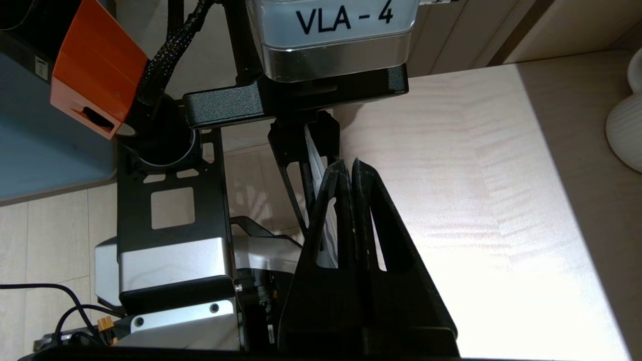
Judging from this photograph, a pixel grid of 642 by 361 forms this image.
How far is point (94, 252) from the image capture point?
107.7 cm

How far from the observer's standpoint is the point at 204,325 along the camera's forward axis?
1.313ft

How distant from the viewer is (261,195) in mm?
1132

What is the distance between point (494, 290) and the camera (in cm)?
29.7

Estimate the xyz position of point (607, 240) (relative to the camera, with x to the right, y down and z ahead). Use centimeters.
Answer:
(27.7, 5.8, 31.0)

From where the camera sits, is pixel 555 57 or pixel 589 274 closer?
pixel 589 274

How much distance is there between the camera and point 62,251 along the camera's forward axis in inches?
42.62

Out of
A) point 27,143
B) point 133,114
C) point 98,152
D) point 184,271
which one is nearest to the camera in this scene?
point 133,114

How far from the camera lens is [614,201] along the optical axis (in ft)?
1.05

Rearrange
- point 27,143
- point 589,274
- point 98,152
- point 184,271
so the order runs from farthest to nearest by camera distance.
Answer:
point 98,152
point 27,143
point 184,271
point 589,274

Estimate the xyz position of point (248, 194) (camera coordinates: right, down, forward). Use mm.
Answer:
(-254, 49, 1137)

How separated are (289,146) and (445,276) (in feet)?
0.67

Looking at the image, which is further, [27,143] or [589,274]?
[27,143]

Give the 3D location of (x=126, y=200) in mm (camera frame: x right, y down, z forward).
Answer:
(-278, 29, 462)

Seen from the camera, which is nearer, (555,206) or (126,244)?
(555,206)

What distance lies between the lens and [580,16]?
0.31 m

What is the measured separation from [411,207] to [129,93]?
319 mm

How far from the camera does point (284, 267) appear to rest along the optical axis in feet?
2.64

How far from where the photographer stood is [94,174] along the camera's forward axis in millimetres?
1076

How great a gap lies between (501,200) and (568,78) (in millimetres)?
171

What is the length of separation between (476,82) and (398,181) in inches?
5.90

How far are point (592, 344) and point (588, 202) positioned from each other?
0.13 meters

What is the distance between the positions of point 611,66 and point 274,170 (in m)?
0.94
